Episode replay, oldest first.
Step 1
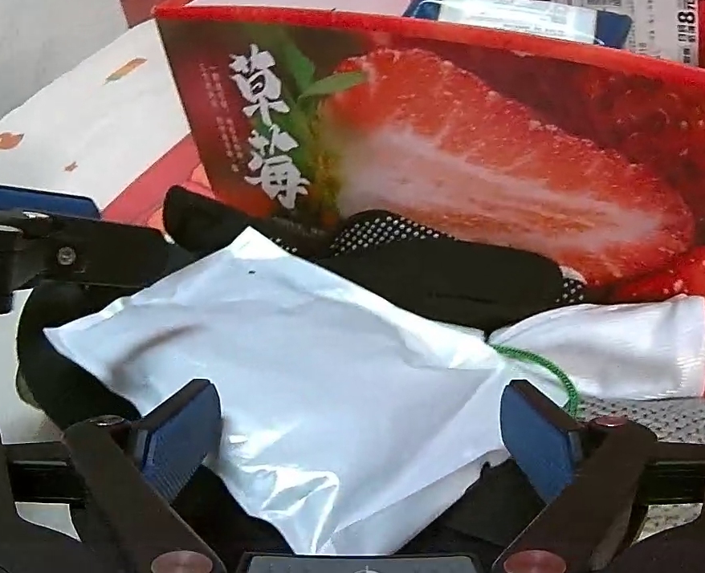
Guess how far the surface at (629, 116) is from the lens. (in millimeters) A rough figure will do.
175 mm
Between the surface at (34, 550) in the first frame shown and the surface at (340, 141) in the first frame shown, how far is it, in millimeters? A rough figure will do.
219 mm
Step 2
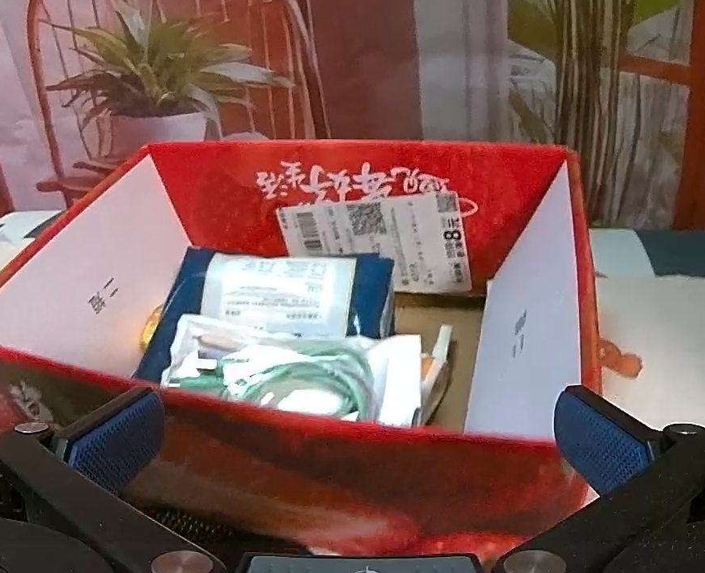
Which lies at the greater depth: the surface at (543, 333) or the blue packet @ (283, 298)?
the blue packet @ (283, 298)
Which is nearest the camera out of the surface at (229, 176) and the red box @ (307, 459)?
the red box @ (307, 459)
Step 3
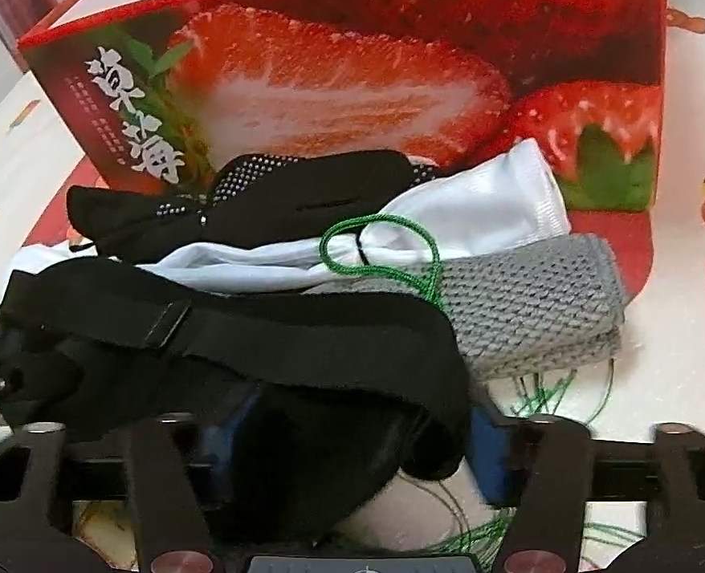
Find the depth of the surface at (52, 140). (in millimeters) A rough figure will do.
464 mm
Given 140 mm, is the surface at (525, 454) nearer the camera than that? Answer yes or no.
yes
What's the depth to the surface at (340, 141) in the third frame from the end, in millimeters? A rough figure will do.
253 mm
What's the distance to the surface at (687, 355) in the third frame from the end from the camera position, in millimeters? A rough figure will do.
193 mm
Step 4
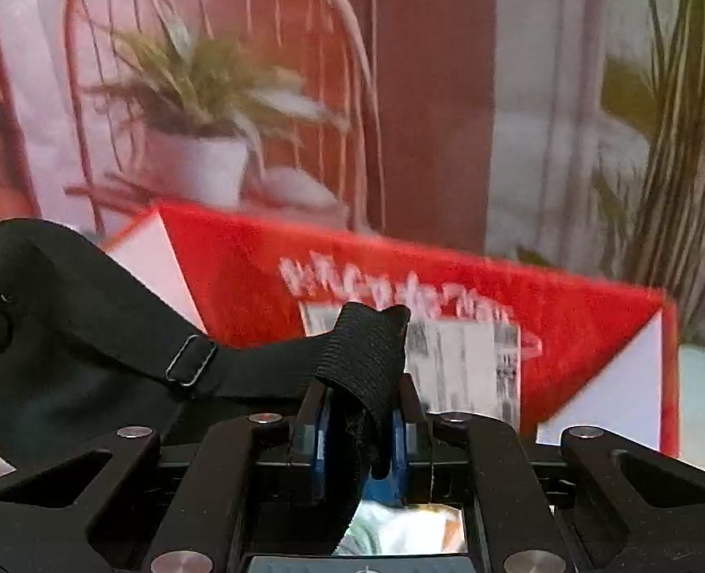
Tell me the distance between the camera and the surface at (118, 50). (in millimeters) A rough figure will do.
648 mm
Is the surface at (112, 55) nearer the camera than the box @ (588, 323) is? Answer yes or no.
no
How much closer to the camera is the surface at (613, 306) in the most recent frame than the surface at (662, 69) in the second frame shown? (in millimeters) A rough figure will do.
255 mm
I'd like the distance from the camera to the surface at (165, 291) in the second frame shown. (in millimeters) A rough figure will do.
440 mm
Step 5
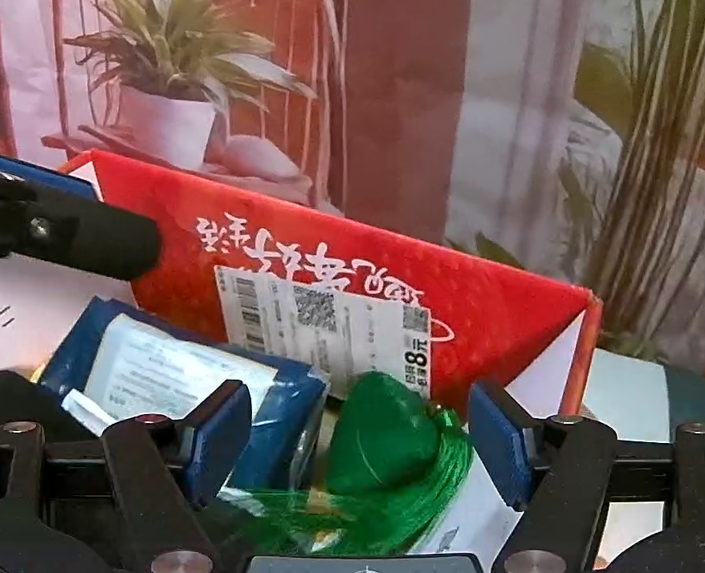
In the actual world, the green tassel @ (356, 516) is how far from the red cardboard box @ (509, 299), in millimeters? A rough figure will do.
120 mm
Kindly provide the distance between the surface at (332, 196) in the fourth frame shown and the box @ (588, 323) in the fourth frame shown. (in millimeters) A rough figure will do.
407 mm
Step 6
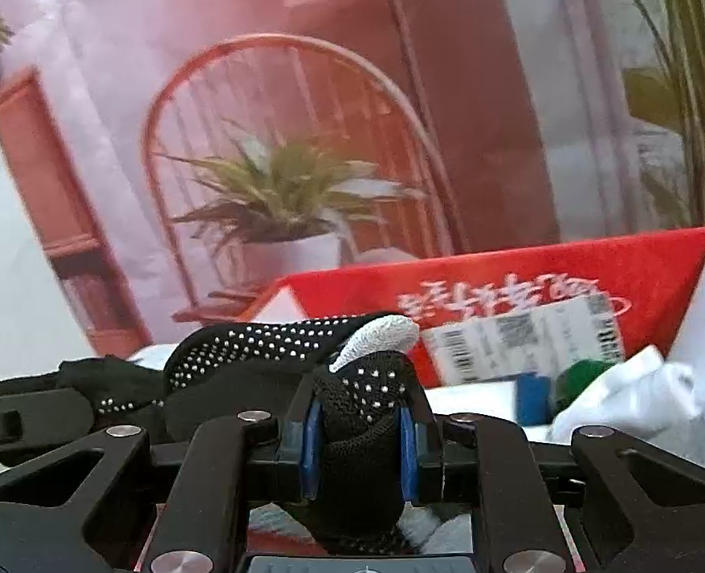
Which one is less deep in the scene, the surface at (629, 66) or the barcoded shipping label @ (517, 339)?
the barcoded shipping label @ (517, 339)
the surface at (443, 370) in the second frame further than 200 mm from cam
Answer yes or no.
yes
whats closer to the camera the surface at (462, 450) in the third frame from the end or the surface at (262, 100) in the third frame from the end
the surface at (462, 450) in the third frame from the end
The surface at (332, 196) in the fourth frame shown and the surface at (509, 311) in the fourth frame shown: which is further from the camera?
the surface at (332, 196) in the fourth frame shown
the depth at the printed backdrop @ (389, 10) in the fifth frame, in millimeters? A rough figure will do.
488 mm
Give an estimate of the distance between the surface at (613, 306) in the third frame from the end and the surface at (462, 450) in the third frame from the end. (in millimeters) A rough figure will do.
222 mm
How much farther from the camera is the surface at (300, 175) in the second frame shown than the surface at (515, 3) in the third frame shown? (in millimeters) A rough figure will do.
225 mm
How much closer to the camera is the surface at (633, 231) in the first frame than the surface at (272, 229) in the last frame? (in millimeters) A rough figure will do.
582 mm
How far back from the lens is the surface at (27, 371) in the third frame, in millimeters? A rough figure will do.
201 mm
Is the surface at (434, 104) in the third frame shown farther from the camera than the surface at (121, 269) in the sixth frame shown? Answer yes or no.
no
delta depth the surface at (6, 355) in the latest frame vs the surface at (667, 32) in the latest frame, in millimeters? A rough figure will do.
711 mm
